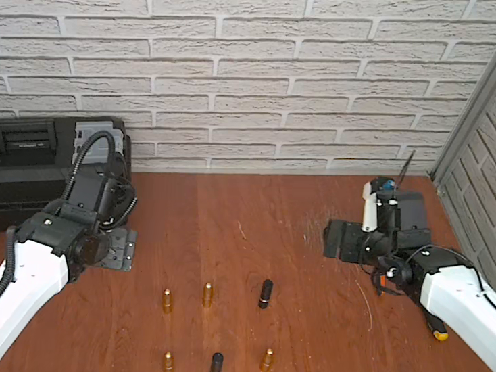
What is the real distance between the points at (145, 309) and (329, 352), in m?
0.368
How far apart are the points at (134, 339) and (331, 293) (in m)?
0.418
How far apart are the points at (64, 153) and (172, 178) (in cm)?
31.9
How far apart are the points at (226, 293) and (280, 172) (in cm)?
39.4
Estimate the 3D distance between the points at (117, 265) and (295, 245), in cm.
49.3
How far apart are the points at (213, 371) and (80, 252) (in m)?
0.419
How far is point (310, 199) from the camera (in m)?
1.184
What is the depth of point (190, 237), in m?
1.096
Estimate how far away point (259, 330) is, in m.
0.972
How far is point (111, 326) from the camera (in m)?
0.965
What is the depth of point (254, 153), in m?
1.235
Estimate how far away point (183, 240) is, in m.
1.098
